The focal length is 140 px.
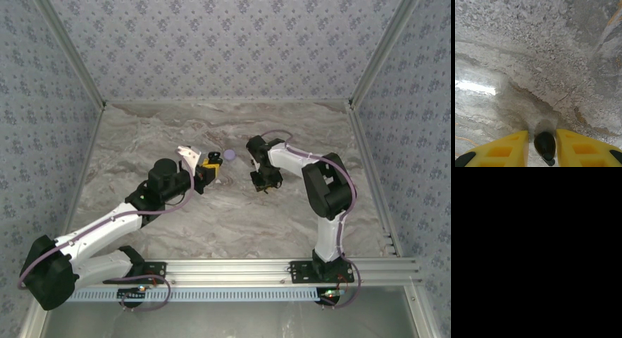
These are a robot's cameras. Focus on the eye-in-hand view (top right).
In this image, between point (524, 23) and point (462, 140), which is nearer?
point (524, 23)

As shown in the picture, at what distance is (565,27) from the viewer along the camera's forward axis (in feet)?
0.211

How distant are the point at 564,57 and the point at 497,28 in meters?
0.035

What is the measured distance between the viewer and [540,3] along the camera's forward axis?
0.197ft

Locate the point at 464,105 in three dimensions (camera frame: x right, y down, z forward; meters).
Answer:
(-0.043, 0.013, 0.083)

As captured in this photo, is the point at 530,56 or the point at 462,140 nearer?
the point at 530,56

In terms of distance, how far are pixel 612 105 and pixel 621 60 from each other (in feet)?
0.090

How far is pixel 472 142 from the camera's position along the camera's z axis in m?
0.096

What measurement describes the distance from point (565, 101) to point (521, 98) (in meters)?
0.026

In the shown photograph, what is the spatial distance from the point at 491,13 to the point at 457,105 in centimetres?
5.6

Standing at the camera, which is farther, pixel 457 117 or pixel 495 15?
pixel 457 117

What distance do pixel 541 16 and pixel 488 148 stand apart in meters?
0.067

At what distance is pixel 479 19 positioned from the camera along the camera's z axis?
0.205ft

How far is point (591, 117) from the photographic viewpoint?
0.286 ft

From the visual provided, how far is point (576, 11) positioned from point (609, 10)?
0.048 feet

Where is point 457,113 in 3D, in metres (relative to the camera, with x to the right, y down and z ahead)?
(-0.049, 0.018, 0.085)

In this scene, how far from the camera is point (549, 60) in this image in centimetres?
7.1

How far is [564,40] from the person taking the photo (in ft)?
0.219

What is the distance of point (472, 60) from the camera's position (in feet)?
0.233

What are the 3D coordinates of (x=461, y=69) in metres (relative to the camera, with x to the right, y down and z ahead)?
(-0.040, -0.007, 0.073)

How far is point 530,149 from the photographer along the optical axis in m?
0.099
